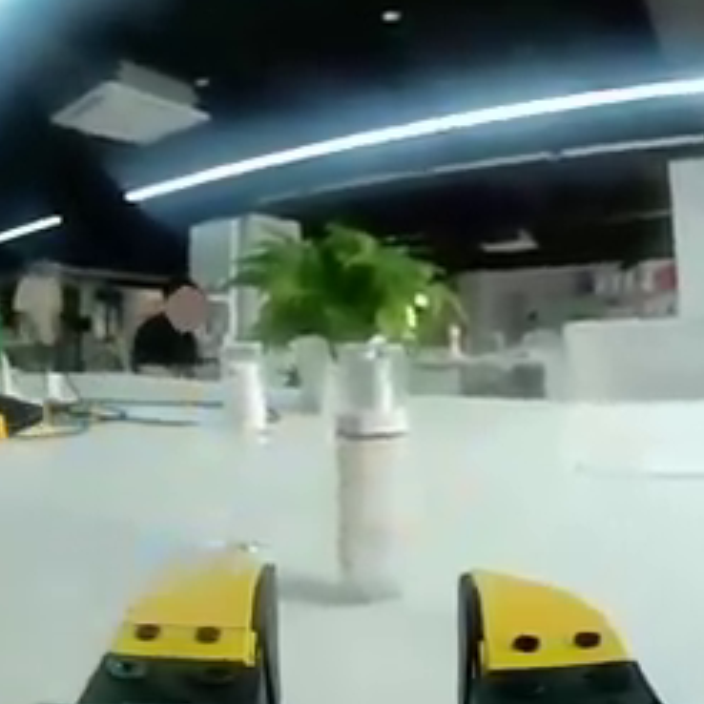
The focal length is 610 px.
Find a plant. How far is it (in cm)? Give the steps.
Pixel: (341, 281)
Endpoints: (253, 288), (445, 281)
Size in pixels = √((445 − 253)² + (288 − 281)²) = 192 px
Real size ≈ 31.7 cm
Distance from the camera = focal length × real size ÷ size in pixels = 610 × 31.7 ÷ 192 = 100.7 cm
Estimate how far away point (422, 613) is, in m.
0.249
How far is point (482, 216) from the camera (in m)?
5.614
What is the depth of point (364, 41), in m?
3.419
